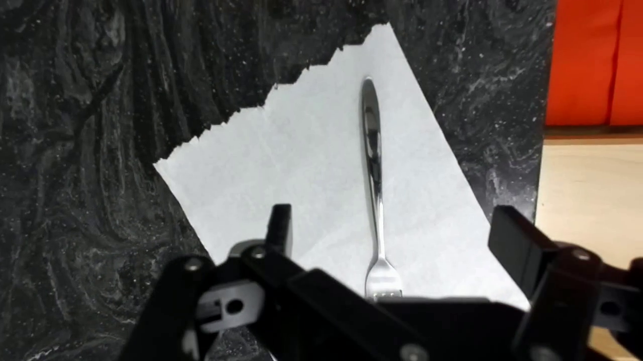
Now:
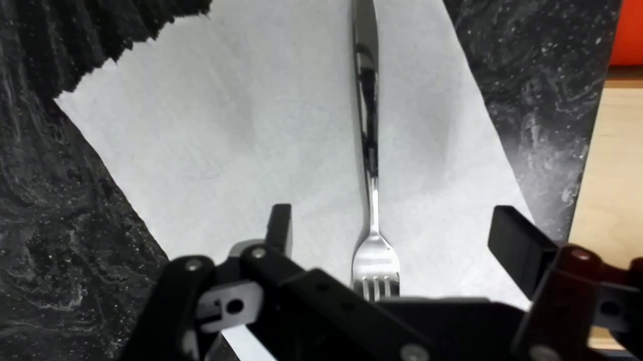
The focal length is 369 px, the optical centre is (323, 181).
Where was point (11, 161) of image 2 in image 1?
[115, 207]
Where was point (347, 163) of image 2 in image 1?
[360, 206]
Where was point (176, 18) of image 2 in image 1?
[241, 109]
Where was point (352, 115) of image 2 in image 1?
[363, 172]
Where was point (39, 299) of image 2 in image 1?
[122, 315]
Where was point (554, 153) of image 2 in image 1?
[512, 197]
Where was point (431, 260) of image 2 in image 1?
[426, 280]
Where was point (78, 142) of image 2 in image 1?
[165, 193]
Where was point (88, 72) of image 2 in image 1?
[178, 145]
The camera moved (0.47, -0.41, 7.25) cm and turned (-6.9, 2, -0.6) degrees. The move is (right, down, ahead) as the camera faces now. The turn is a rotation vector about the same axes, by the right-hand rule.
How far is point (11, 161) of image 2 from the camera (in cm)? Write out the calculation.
Same point in image 1: (115, 207)
Lens distortion: small
Without the rotation = (115, 207) rotated by (6.9, -2, 0.6) degrees = (98, 160)
Shift in x = 98 - 11 = 87 px
Pixels from centre = 98 - 323 = -225 px
Depth = (focal length · move right - pixels from centre · move ahead) / shift = (369 · 0.47 - (-225) · 7.25) / 87 = (173.43 - (-1631.25)) / 87 = 1804.68 / 87 = 20.7 cm
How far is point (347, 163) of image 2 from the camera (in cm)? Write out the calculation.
Same point in image 1: (360, 206)
Lens distortion: small
Without the rotation = (360, 206) rotated by (6.9, -2, 0.6) degrees = (347, 162)
Shift in y = 162 - 163 = -1 px, too small to triangulate
Estimated depth ≈ 19.5 cm
